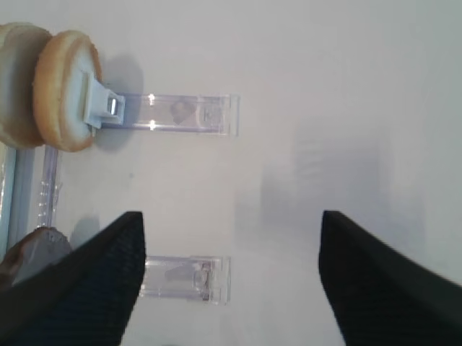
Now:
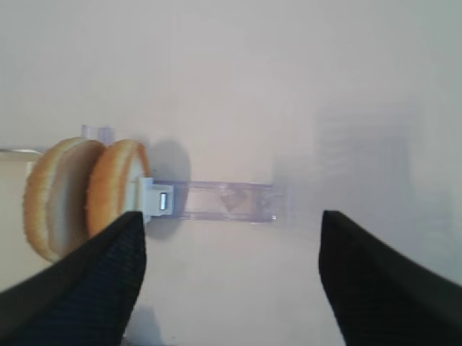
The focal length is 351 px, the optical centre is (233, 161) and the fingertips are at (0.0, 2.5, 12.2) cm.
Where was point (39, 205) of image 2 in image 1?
out of view
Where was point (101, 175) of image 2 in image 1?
[48, 50]
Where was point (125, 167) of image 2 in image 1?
[72, 47]
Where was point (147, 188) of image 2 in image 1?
[96, 87]
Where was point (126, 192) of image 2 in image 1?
[72, 72]
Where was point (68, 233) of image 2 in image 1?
[13, 106]
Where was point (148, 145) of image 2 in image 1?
[103, 57]
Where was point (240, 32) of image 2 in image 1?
out of view
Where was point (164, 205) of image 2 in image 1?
[113, 111]
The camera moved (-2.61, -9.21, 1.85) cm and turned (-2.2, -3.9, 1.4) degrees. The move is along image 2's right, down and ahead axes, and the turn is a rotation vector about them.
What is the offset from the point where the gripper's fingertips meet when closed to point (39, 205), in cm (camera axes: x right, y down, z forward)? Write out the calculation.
In image 1: out of view, so can't triangulate
Depth by eye ≈ 21.4 cm
Right of the camera ≈ -11.7 cm
Down from the camera ≈ 2.6 cm
From the fingertips = (right, down, depth) - fingertips = (-11.7, 2.6, 21.4) - (0.0, 2.5, 12.2) = (-11.7, 0.1, 9.2) cm
Between the fingers? no
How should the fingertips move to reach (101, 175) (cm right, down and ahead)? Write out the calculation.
In image 1: (48, 50)
Lens distortion: small
With the camera's turn undone = (48, 50) rotated by (2.2, 3.9, -1.4) degrees = (73, 43)
Disparity in y = 43 - 175 = -132 px
Pixels from centre = 43 - 161 = -118 px
Depth = (focal length * move down - pixels from centre * move ahead) / disparity = (351 * (-9.21) - (-118) * 1.85) / (-132) = (-3232.71 - (-218.3)) / (-132) = -3014.41 / (-132) = 22.8 cm
Right of the camera = (x - centre x) * depth / focal length = (101 - 233) * 22.8 / 351 = -8.6 cm
Down from the camera = (y - centre y) * depth / focal length = (175 - 161) * 22.8 / 351 = 0.9 cm
From the fingertips = (right, down, depth) - fingertips = (-8.6, 0.9, 22.8) - (0.0, 2.5, 12.2) = (-8.6, -1.6, 10.6) cm
Between the fingers? no
